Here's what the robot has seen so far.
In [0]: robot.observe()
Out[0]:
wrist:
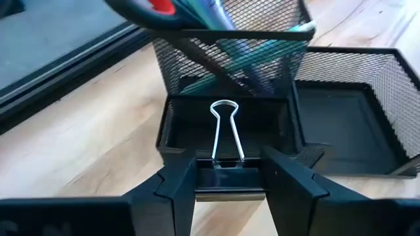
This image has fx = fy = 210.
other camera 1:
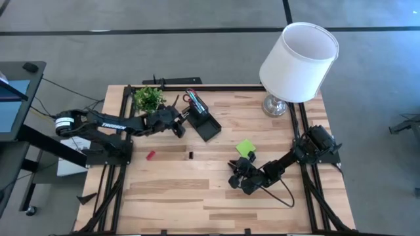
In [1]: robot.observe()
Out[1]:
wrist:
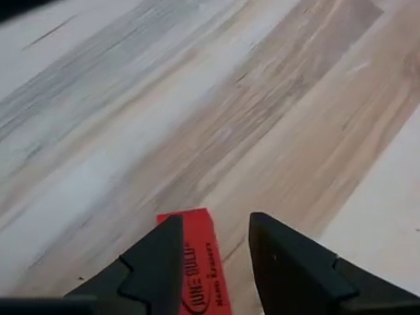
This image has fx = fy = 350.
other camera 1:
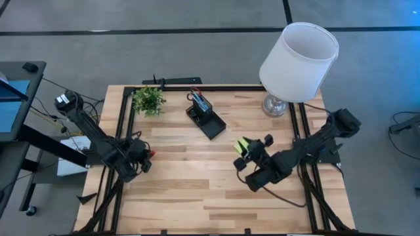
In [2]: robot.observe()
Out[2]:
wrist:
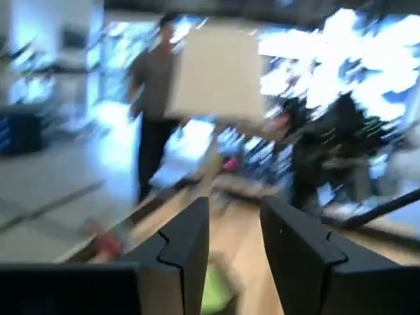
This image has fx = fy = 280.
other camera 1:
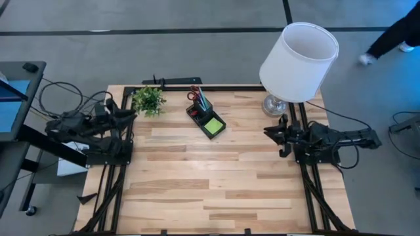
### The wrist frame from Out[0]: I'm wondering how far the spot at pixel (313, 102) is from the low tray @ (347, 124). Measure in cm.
3.8

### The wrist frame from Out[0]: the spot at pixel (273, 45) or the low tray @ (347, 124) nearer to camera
spot at pixel (273, 45)

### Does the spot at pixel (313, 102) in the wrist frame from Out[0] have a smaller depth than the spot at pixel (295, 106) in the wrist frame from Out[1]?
No

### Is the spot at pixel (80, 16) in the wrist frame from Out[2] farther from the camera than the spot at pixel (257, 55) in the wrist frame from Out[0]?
Yes

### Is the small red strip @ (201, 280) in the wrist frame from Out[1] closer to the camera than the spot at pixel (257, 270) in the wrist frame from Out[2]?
Yes

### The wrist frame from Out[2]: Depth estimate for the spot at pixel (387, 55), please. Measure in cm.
313.7

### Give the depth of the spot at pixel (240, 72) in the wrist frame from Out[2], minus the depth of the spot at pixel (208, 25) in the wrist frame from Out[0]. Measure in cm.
54.4

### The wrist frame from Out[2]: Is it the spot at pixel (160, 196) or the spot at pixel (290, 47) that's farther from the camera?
spot at pixel (290, 47)

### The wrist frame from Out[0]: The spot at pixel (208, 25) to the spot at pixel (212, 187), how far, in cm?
10.1

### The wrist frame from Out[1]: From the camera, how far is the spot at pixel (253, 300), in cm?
13.0

